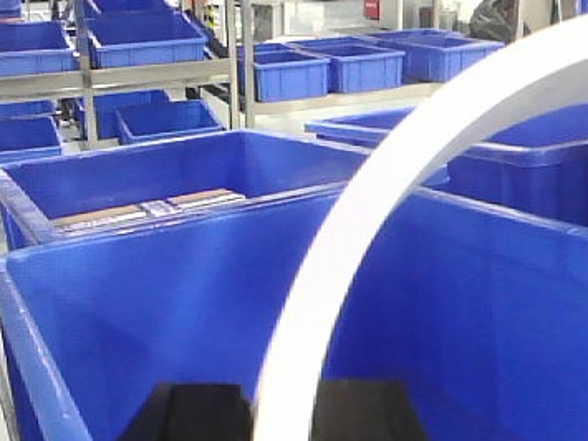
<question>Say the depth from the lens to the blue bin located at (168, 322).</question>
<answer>60.2 cm</answer>
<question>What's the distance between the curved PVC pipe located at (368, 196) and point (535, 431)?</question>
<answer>47.5 cm</answer>
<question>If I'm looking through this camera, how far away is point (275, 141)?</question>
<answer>104.3 cm</answer>
